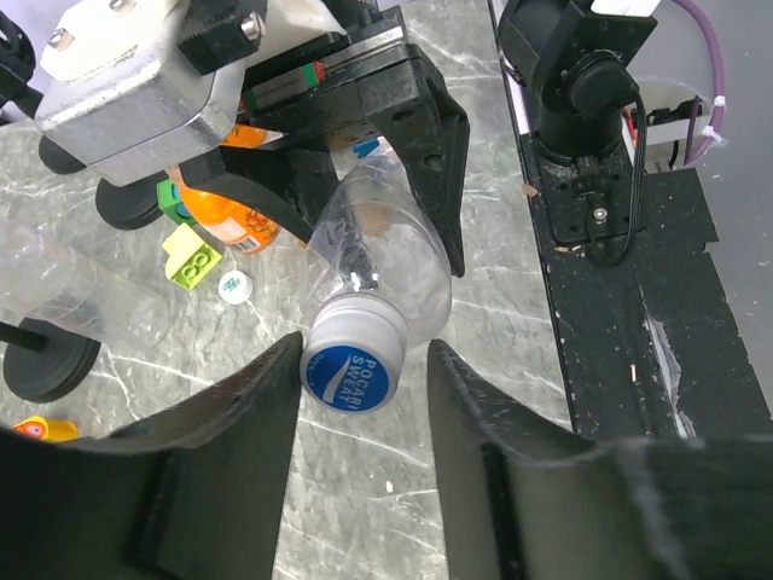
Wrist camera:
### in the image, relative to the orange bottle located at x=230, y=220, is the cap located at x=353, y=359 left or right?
right

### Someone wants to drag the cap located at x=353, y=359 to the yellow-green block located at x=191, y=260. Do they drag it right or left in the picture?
left

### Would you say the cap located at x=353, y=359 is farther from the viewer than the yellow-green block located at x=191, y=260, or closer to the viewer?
closer

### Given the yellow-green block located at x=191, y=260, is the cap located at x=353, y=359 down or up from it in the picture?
down

